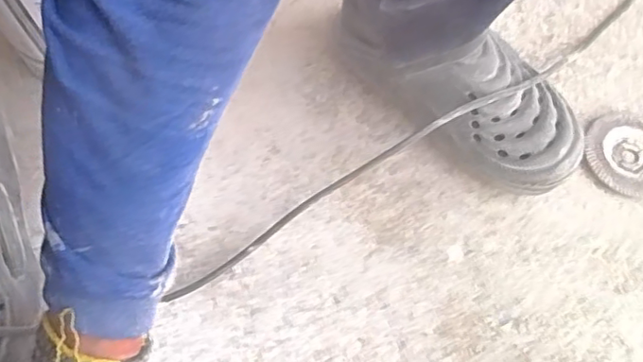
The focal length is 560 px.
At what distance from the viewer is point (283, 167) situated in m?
0.56

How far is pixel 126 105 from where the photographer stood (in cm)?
28.3

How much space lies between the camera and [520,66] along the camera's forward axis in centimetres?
53.4

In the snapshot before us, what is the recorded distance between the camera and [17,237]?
1.624 ft

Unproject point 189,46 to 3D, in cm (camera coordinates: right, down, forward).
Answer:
(-6.2, -6.4, 27.4)

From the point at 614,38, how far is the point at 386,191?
34.3 centimetres

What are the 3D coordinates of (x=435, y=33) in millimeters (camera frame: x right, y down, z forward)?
(93, -119, 451)

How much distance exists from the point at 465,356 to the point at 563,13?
42.7 cm

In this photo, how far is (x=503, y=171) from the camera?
50.7 cm

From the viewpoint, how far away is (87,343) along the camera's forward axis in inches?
12.81

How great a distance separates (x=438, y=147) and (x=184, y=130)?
32.2 cm

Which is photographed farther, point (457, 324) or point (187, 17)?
point (457, 324)

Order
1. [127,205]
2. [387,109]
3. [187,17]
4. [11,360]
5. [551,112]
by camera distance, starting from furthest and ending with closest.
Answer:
[387,109]
[551,112]
[11,360]
[127,205]
[187,17]

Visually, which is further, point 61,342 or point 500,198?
point 500,198

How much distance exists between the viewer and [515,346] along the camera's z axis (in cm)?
47.4

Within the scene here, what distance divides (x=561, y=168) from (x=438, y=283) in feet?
0.50

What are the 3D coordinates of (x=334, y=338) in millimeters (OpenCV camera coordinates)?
(12, 137, 487)

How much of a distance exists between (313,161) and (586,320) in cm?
29.6

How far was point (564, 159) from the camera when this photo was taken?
1.634 feet

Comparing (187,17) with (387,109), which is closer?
(187,17)

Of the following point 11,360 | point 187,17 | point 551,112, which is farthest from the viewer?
point 551,112

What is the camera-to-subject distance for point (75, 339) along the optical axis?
1.071 feet

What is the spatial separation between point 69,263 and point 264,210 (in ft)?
0.82
